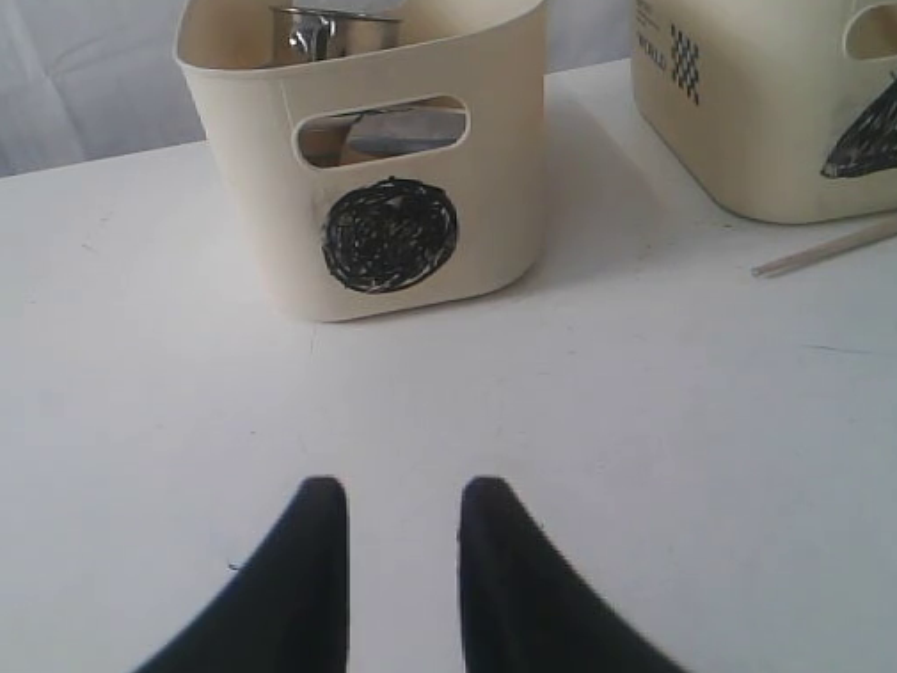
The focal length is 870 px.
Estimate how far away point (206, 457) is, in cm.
40.1
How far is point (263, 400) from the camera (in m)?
0.430
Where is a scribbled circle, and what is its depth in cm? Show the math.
Location: (391, 229)
Opposite edges: (325, 258), (456, 213)
Span in pixels = sqrt((456 - 325)^2 + (258 - 213)^2) = 139 px
Physical span: about 6.9 cm
Depth = focal length * physical span / span in pixels = 870 * 6.9 / 139 = 43.2 cm
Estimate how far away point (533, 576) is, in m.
0.096
